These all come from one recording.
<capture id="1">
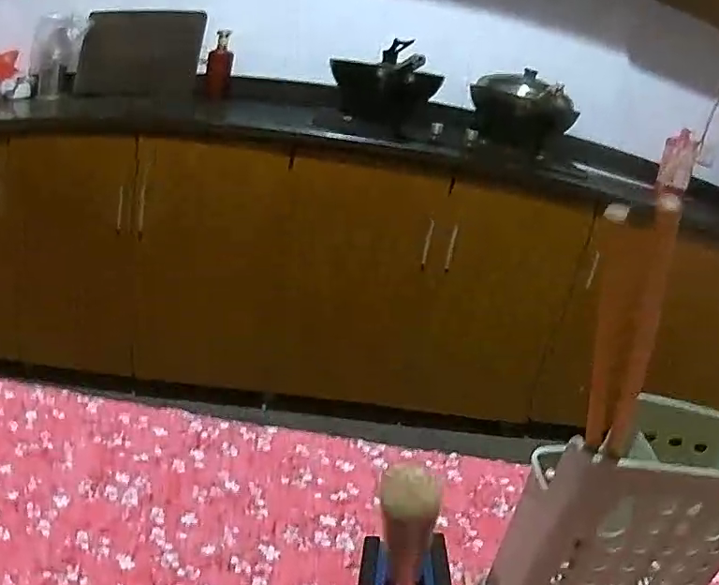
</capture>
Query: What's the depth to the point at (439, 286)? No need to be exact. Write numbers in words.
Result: One hundred forty-five centimetres.
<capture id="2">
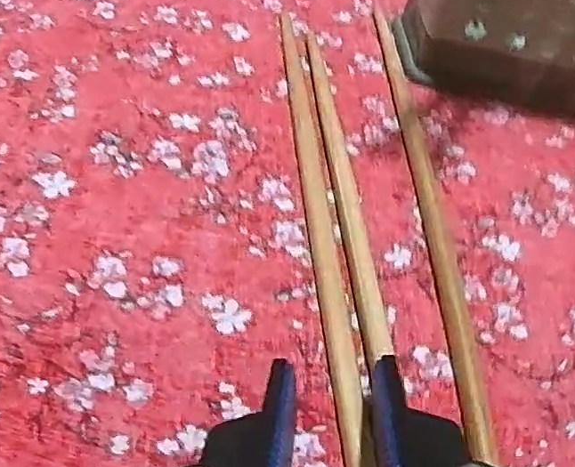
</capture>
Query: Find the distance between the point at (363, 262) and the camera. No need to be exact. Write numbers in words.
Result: Sixteen centimetres.
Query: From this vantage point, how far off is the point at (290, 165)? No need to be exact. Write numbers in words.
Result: Eighteen centimetres.
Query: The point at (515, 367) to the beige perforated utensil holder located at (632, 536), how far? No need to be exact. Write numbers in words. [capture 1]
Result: One hundred thirty-three centimetres.
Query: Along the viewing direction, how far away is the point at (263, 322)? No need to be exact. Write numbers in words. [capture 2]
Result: Fourteen centimetres.
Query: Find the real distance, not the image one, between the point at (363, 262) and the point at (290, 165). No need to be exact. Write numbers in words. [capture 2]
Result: Four centimetres.
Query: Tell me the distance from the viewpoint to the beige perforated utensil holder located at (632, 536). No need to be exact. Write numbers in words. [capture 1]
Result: Twenty-four centimetres.
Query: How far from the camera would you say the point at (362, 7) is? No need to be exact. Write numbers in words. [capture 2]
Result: Twenty-five centimetres.
